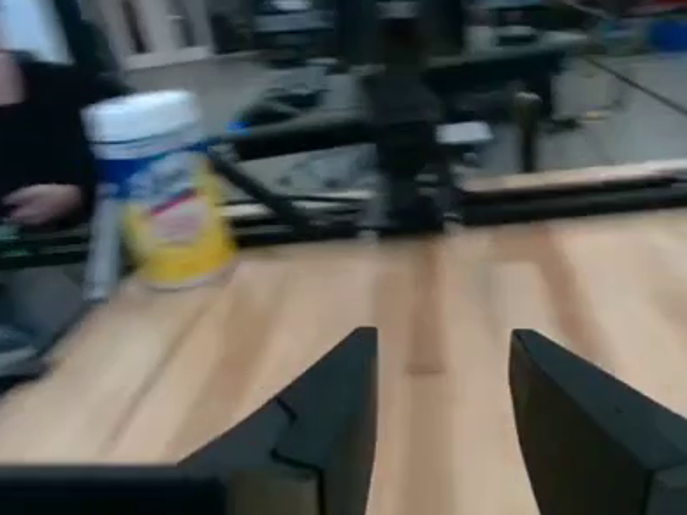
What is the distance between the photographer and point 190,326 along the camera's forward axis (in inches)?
23.77

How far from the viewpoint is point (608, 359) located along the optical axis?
0.439 meters

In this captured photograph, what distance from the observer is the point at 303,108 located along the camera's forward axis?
1.186 meters

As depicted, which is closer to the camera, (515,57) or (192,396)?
(192,396)

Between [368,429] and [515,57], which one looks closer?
[368,429]

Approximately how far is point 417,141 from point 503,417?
367 mm

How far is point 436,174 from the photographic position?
0.714 metres

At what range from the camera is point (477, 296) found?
560 millimetres

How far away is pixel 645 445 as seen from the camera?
0.060 m

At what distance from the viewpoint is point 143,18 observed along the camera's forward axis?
529.8 cm

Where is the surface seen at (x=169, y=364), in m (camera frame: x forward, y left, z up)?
(0.545, 0.160, -0.100)

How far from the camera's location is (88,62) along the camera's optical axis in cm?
68.3

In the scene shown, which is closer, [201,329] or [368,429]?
[368,429]

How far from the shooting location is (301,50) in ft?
1.219

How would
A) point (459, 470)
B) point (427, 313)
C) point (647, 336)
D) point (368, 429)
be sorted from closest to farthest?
point (368, 429)
point (459, 470)
point (647, 336)
point (427, 313)

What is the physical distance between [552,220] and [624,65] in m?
5.533

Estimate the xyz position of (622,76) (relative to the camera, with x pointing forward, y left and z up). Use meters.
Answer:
(4.910, -2.514, 1.628)

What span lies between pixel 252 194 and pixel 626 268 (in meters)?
0.449

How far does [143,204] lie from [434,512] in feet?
1.483

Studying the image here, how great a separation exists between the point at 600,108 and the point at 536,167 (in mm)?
3110

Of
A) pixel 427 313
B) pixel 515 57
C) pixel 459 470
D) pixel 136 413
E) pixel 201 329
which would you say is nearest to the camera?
pixel 459 470

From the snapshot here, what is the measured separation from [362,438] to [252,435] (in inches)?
0.93

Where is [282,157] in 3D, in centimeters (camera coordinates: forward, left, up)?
(112.1, 11.7, 19.4)
